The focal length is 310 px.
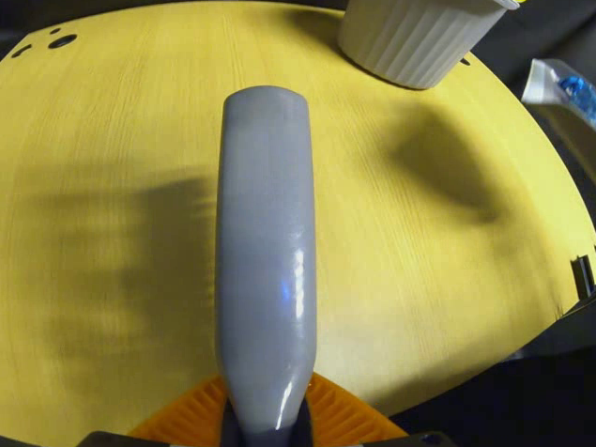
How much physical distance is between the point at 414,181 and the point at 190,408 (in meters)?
0.29

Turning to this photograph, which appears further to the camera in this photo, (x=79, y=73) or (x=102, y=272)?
(x=79, y=73)

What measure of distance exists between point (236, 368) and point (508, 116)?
619 mm

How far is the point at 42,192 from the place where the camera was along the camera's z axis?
7.65 inches

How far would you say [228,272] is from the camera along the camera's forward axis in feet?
0.34

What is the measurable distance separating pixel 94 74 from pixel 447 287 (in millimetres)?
474

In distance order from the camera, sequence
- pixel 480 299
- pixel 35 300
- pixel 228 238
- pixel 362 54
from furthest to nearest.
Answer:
pixel 362 54, pixel 480 299, pixel 35 300, pixel 228 238

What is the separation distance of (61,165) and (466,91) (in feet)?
1.96

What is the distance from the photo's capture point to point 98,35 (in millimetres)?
305

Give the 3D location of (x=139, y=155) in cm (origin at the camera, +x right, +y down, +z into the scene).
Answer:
(-13.7, -7.0, 23.1)

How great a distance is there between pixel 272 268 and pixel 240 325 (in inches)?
1.03

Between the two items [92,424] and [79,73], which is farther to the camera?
[79,73]

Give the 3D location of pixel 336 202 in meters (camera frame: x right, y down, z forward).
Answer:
(0.033, -0.021, 0.256)

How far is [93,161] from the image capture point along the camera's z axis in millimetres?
219

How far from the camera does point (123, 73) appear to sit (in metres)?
0.27

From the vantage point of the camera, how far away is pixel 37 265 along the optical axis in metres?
0.17

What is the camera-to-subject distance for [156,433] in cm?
7.1

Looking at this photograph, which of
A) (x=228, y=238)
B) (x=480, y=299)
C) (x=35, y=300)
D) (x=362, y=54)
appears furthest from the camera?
(x=362, y=54)

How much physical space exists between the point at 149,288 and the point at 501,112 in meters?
0.62

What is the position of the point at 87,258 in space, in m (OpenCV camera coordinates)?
(-0.157, 0.029, 0.184)

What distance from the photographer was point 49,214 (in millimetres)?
189

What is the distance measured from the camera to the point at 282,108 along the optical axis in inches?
4.97

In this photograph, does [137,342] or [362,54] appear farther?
[362,54]
